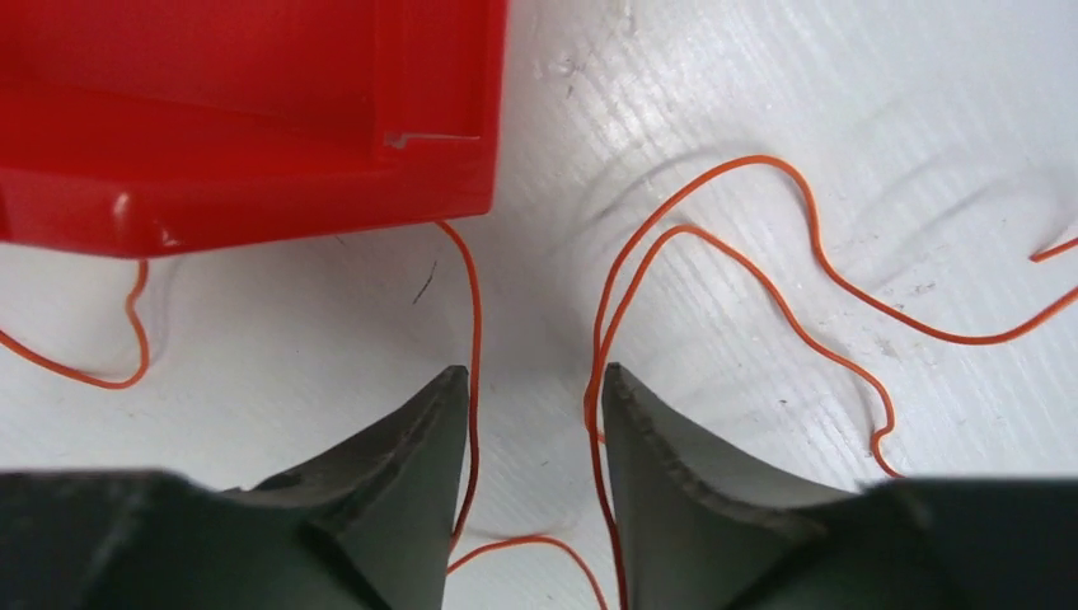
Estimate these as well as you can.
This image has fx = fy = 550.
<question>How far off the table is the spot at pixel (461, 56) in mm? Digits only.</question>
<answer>37</answer>
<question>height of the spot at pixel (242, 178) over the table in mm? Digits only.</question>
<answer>69</answer>
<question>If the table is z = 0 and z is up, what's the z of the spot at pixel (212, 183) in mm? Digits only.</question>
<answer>72</answer>
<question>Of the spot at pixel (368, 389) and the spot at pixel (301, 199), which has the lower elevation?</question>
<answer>spot at pixel (368, 389)</answer>
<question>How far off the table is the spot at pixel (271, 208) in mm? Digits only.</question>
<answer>67</answer>
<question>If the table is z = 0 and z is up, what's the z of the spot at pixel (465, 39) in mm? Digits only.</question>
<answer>37</answer>
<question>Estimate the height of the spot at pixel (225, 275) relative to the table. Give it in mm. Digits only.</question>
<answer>0</answer>
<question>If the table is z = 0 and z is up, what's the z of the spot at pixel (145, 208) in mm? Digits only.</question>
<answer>78</answer>
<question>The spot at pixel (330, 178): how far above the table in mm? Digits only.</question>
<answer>60</answer>
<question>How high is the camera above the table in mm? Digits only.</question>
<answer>144</answer>
